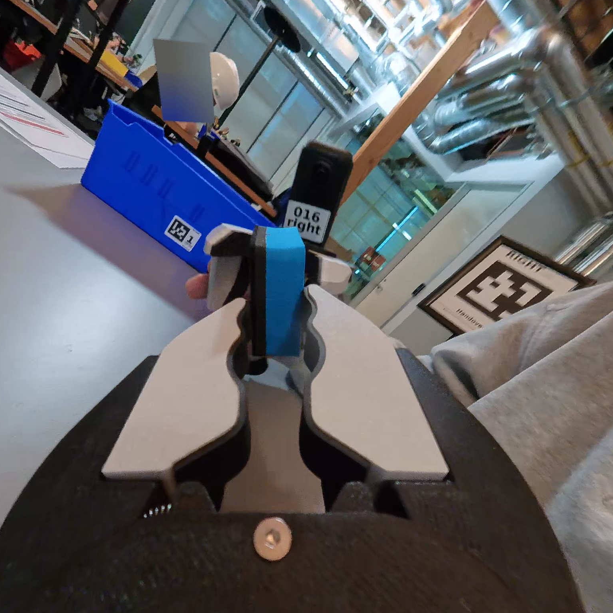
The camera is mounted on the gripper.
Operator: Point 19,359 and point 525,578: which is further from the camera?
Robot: Point 19,359 is further away.
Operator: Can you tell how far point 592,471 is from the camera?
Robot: Depth: 0.236 m.
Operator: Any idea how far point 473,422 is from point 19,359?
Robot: They're about 0.199 m apart.
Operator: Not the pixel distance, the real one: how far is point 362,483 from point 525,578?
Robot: They're about 0.026 m apart.
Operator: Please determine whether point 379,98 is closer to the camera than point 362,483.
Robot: nope
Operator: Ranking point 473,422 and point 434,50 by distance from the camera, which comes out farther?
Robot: Point 434,50 is further away.
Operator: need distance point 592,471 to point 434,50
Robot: I'd say 4.436 m.
